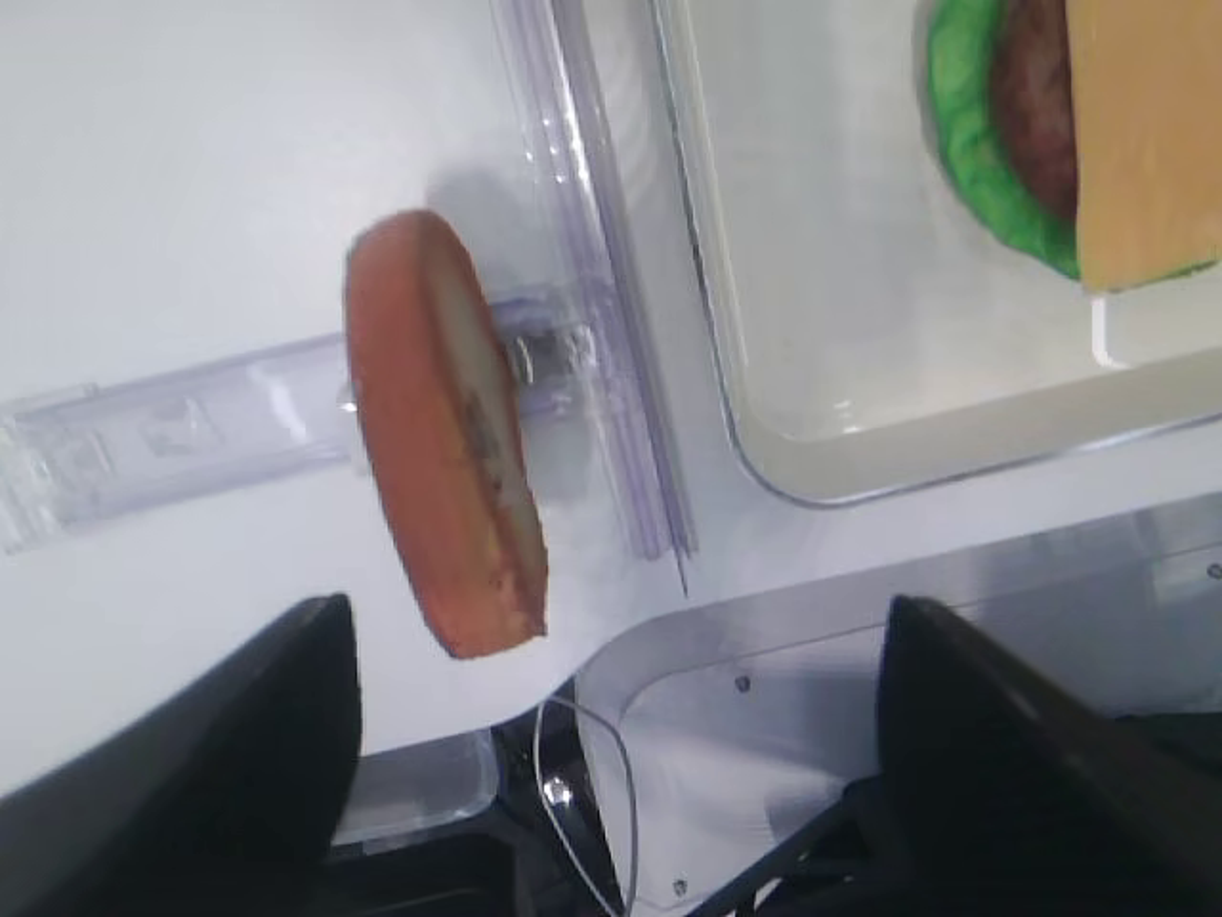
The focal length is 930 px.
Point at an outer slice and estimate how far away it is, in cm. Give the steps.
Position in the image: (430, 367)
Edges: (391, 218), (499, 650)
Apparent span = sqrt((499 - 391)**2 + (650 - 218)**2) = 445 px
Physical span ~ 8.5 cm
Distance from the camera = focal length * physical span / apparent span = 930 * 8.5 / 445 = 17.8 cm
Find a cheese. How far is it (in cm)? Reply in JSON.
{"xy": [1148, 58], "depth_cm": 19.2}
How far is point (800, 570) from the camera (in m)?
0.282
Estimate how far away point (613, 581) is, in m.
0.280
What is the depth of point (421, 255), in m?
0.173
